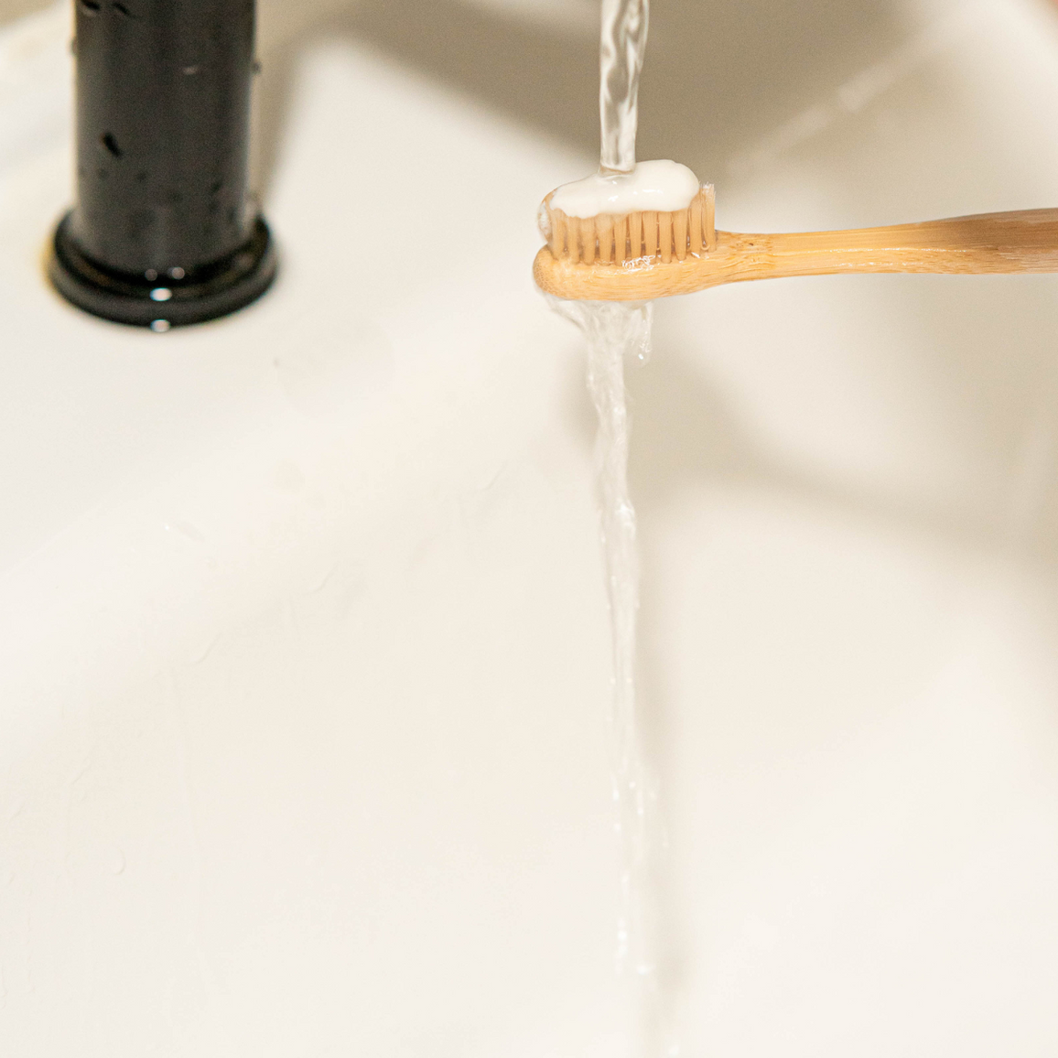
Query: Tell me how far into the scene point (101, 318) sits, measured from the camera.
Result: About 0.647m
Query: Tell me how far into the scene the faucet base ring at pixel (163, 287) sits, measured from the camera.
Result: About 0.646m
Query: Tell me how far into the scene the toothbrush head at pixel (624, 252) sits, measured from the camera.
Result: About 0.555m
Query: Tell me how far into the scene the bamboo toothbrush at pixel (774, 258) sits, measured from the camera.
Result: About 0.565m
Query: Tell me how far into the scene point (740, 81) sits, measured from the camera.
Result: About 0.766m
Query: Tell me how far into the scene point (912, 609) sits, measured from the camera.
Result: About 0.785m
